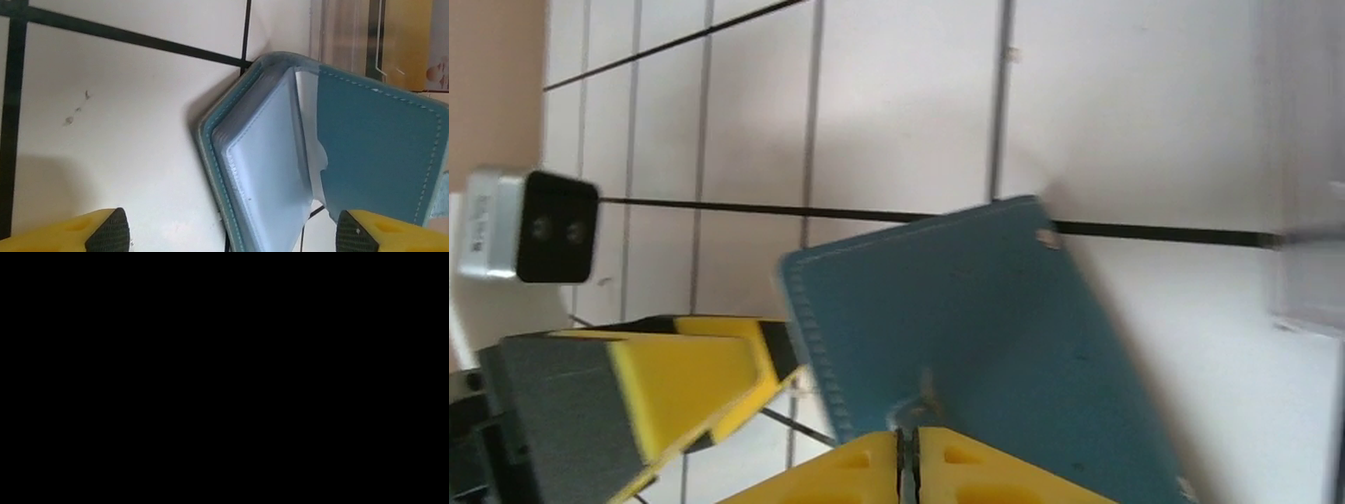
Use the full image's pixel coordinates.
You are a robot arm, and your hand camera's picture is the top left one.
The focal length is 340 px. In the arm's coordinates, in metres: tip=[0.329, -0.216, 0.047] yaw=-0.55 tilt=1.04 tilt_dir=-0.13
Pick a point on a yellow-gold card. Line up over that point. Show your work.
Yellow-gold card: at (406, 22)
Going straight down, the gripper lands at: (137, 197)
Gap right in the image ≈ 0.198 m
Gap up in the image ≈ 0.075 m
Image right, in the arm's axes = (cos(yaw), sin(yaw)) = (cos(-0.55), sin(-0.55)) = (0.853, -0.523)
Image up, in the arm's axes = (-sin(yaw), cos(yaw)) = (0.523, 0.853)
Move = gap right * image right + gap up * image up = 0.198 * (0.853, -0.523) + 0.075 * (0.523, 0.853) = (0.208, -0.040) m
Target = tip + move = (0.329, -0.216) + (0.208, -0.040) = (0.537, -0.256) m
Distance to move = sqrt(0.208^2 + (-0.040)^2) = 0.212 m
Lined up to begin with (within 0.02 m)? 0.212 >= 0.02, so no
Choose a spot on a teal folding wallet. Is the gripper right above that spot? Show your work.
Teal folding wallet: at (376, 150)
Going straight down, the gripper lands at: (137, 197)
Gap right in the image ≈ 0.087 m
Gap up in the image ≈ 0.006 m
Image right, in the arm's axes = (cos(yaw), sin(yaw)) = (cos(-0.55), sin(-0.55)) = (0.853, -0.523)
Image up, in the arm's axes = (-sin(yaw), cos(yaw)) = (0.523, 0.853)
Move = gap right * image right + gap up * image up = 0.087 * (0.853, -0.523) + 0.006 * (0.523, 0.853) = (0.077, -0.040) m
Target = tip + move = (0.329, -0.216) + (0.077, -0.040) = (0.406, -0.256) m
Distance to move = sqrt(0.077^2 + (-0.040)^2) = 0.087 m
Lined up (within 0.02 m)? 0.087 >= 0.02, so no
